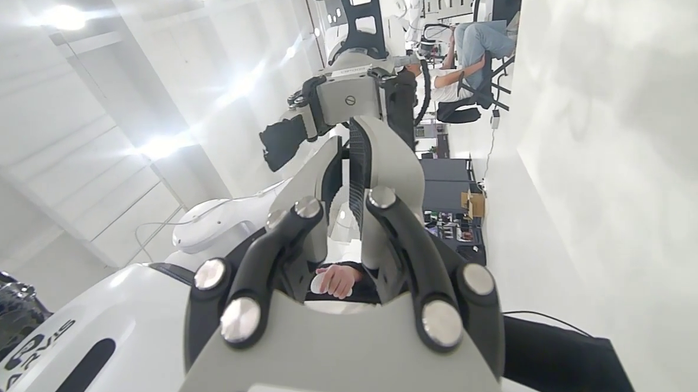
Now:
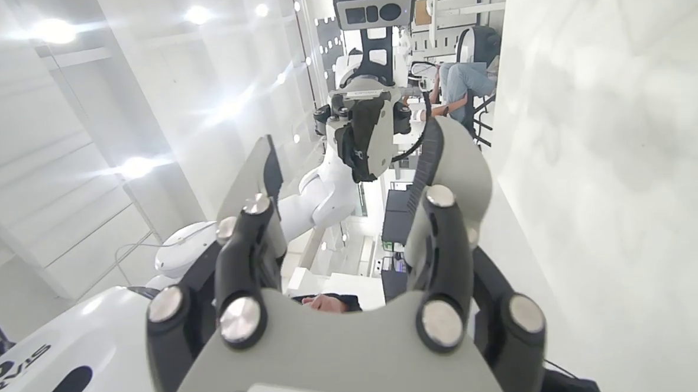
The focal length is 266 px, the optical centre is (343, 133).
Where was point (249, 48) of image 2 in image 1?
[256, 23]
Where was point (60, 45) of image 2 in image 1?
[72, 31]
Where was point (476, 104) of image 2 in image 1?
[494, 67]
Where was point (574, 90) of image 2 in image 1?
[608, 45]
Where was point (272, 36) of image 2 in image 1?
[279, 8]
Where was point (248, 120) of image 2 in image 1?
[261, 96]
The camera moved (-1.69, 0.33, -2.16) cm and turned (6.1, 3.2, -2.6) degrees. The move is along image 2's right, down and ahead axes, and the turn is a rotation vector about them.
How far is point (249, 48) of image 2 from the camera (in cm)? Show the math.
In image 1: (256, 23)
Lens distortion: small
Without the rotation = (256, 23) rotated by (-6.1, -3.2, 2.6) degrees = (247, 49)
Disparity in x = 247 - 249 = -2 px, too small to triangulate
Depth by eye: about 531.9 cm
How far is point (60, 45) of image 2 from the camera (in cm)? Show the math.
In image 1: (72, 31)
Lens distortion: small
Without the rotation = (72, 31) rotated by (-6.1, -3.2, 2.6) degrees = (56, 45)
Disparity in x = 56 - 60 = -4 px, too small to triangulate
Depth by eye: about 332.5 cm
